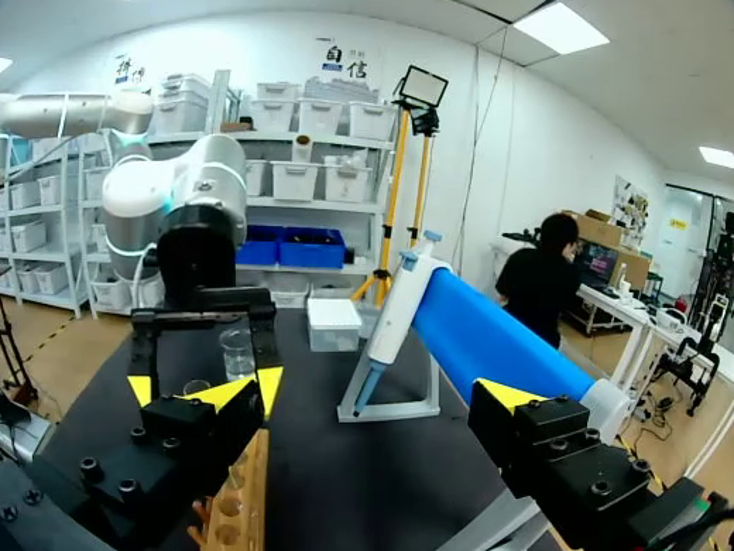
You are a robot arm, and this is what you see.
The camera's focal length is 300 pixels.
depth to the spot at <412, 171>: 2330 millimetres
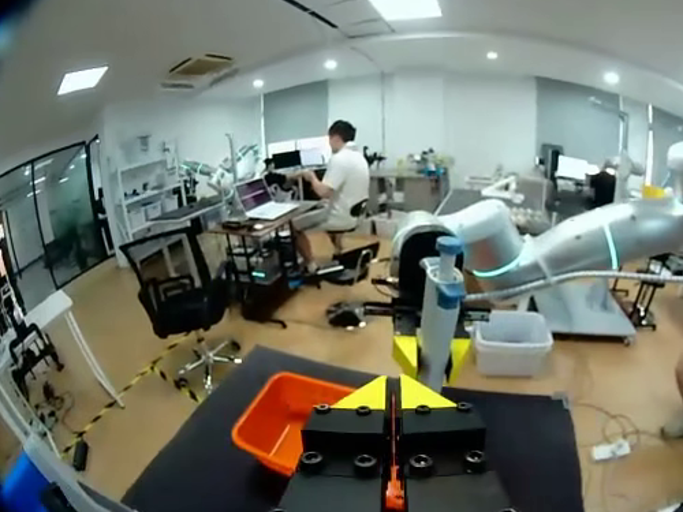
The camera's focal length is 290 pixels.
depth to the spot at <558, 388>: 1126 millimetres
